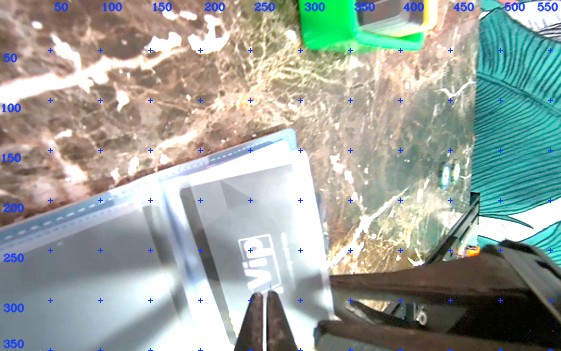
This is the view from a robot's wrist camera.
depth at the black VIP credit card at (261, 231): 0.10m
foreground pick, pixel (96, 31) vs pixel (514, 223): pixel (96, 31)
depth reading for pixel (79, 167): 0.08m
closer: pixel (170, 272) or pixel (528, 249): pixel (170, 272)
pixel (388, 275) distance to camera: 0.11m
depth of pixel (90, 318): 0.07m
